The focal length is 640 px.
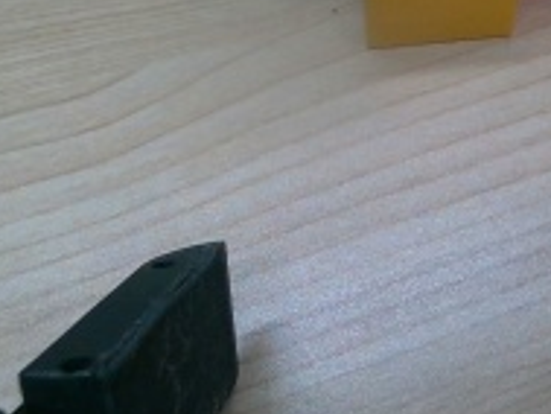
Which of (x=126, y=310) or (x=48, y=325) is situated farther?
(x=48, y=325)

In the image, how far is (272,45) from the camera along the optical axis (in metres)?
0.143

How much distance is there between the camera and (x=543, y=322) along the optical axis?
3.88 inches

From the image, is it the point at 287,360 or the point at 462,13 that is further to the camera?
the point at 462,13

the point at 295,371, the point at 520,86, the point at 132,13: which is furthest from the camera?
the point at 132,13

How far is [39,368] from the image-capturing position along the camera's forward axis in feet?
0.211

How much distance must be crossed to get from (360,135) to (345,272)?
0.030 metres

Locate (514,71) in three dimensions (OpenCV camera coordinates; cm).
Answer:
(5.0, -2.9, 12.8)

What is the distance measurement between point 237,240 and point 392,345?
3.4cm

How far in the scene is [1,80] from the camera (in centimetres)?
15.0

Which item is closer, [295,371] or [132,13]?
[295,371]

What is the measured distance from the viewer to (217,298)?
8.7 centimetres

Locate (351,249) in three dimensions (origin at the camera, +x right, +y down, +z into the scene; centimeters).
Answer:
(1.4, 0.8, 11.3)

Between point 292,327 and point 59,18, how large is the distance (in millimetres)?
95

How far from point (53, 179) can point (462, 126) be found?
0.080 meters

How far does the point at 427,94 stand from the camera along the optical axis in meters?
0.129

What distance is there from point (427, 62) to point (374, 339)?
0.063m

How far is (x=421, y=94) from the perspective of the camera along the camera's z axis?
12.9 centimetres

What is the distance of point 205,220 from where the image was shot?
12.2 centimetres

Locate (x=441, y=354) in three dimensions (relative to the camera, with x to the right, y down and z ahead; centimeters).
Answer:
(2.7, 2.4, 9.9)

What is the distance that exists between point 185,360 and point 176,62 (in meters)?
0.083

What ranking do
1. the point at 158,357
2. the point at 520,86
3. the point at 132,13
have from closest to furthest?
the point at 158,357
the point at 520,86
the point at 132,13

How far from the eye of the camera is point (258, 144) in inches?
5.08
